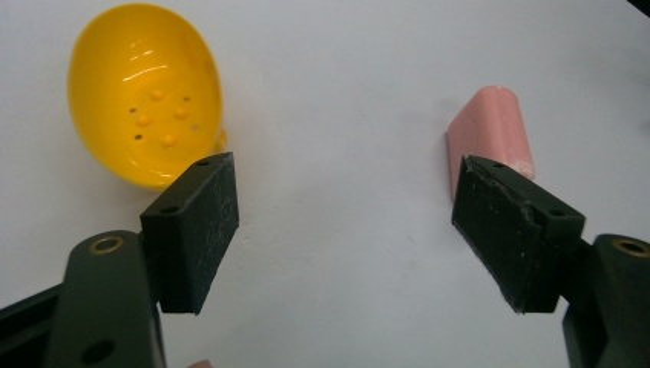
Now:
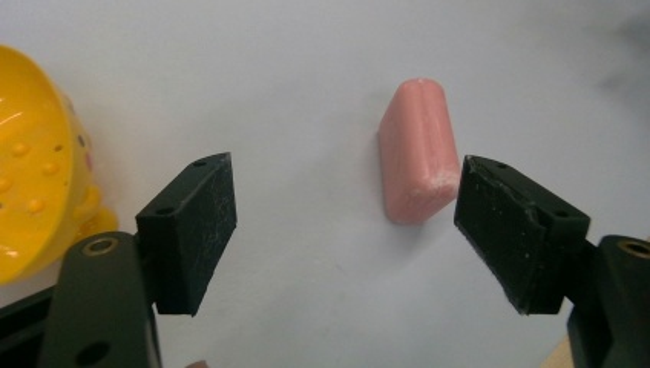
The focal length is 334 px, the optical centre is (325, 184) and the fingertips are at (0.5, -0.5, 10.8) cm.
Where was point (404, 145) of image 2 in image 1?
[482, 137]
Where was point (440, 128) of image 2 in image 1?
[515, 126]
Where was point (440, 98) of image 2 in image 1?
[515, 104]
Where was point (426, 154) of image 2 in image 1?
[505, 145]
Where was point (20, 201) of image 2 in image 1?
[157, 135]
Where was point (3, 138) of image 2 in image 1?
[146, 84]
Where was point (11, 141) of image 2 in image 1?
[151, 87]
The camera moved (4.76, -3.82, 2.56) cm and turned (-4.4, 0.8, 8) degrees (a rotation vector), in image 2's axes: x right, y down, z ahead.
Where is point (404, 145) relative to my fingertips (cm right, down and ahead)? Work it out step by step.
Same point in image 1: (482, 137)
Lens distortion: small
Corrected for the turn = (482, 137) rotated by (4.4, -0.8, -8) degrees = (469, 90)
Shift in x = 469 - 404 = 65 px
Pixels from centre = 469 - 325 = 144 px
Depth = (focal length × move right - pixels from centre × move ahead) / shift = (334 × 4.76 - 144 × 2.56) / 65 = (1589.84 - 368.64) / 65 = 1221.2 / 65 = 18.8 cm
Right of the camera = (x - centre x) × depth / focal length = (404 - 325) × 18.8 / 334 = 4.4 cm
Down from the camera = (y - centre y) × depth / focal length = (145 - 184) × 18.8 / 334 = -2.2 cm
From the fingertips = (right, down, depth) - fingertips = (4.4, -2.2, 18.8) - (0.5, -0.5, 10.8) = (3.9, -1.7, 8.0) cm
Between the fingers? no
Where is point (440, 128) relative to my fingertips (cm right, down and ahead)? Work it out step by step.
Same point in image 1: (515, 126)
Lens distortion: small
Corrected for the turn = (515, 126) rotated by (4.4, -0.8, -8) degrees = (501, 74)
Shift in x = 501 - 440 = 61 px
Pixels from centre = 501 - 325 = 176 px
Depth = (focal length × move right - pixels from centre × move ahead) / shift = (334 × 4.76 - 176 × 2.56) / 61 = (1589.84 - 450.56) / 61 = 1139.28 / 61 = 18.7 cm
Right of the camera = (x - centre x) × depth / focal length = (440 - 325) × 18.7 / 334 = 6.4 cm
Down from the camera = (y - centre y) × depth / focal length = (128 - 184) × 18.7 / 334 = -3.1 cm
From the fingertips = (right, down, depth) - fingertips = (6.4, -3.1, 18.7) - (0.5, -0.5, 10.8) = (5.9, -2.6, 7.9) cm
Between the fingers? no
